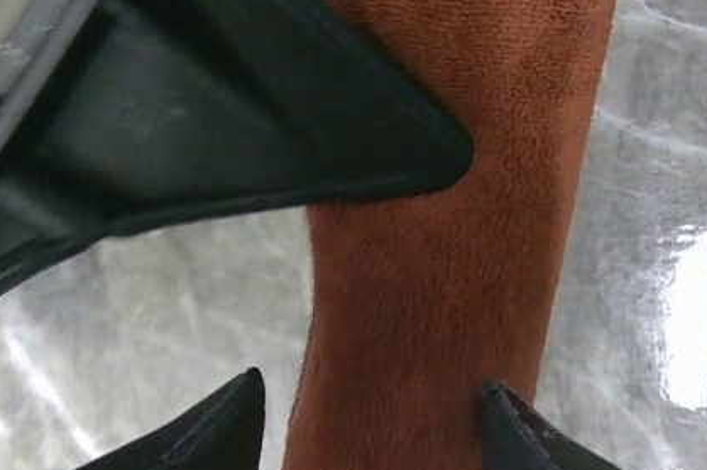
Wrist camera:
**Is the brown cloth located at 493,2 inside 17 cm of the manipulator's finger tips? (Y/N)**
Y

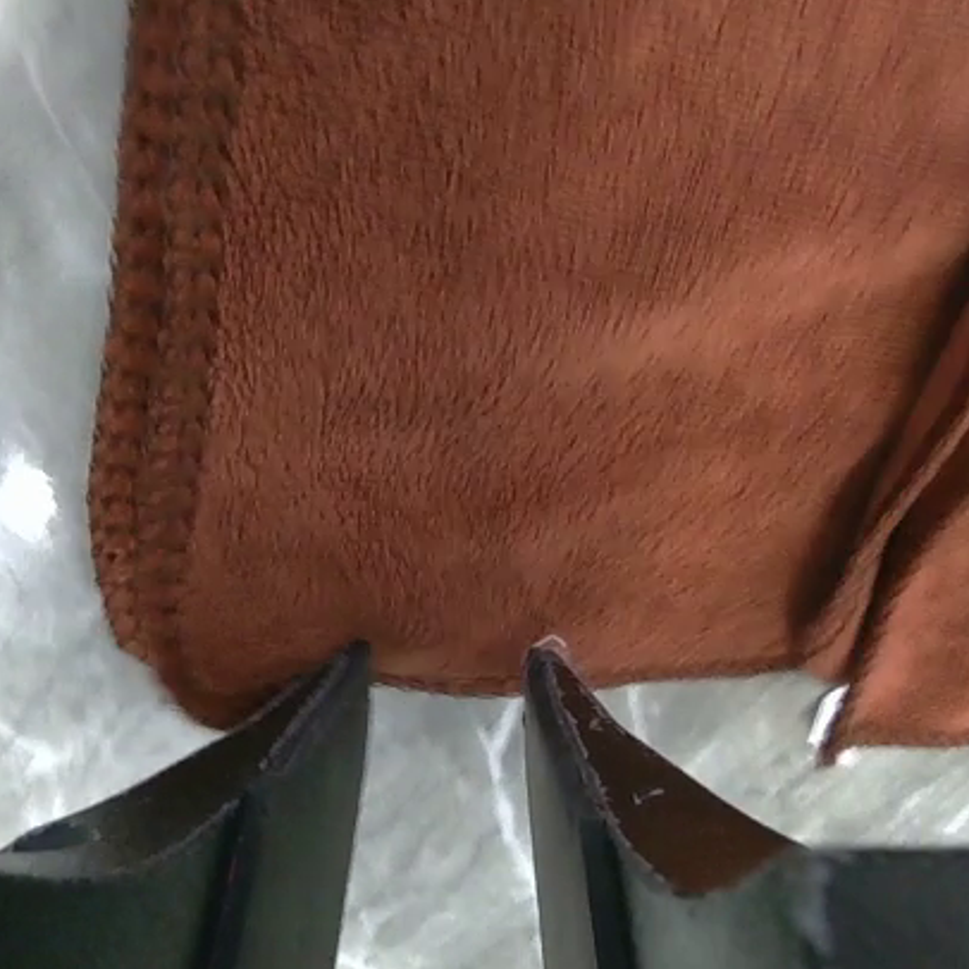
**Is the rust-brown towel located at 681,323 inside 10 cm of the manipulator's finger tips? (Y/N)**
Y

